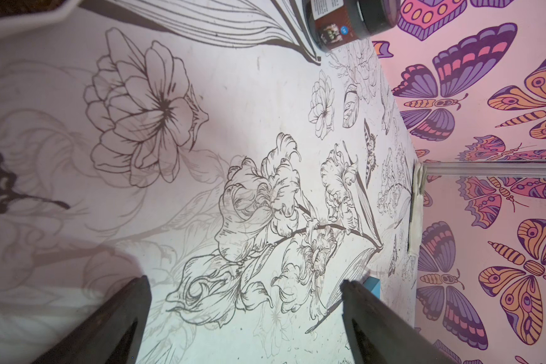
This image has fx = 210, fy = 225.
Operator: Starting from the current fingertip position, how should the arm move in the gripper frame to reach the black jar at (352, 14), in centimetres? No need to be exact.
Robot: right: 8cm, up: 12cm, forward: 14cm
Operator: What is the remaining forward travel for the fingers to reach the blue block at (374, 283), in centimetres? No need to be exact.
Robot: 16cm
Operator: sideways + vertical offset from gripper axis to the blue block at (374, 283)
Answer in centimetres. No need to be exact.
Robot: right: 19cm, down: 20cm
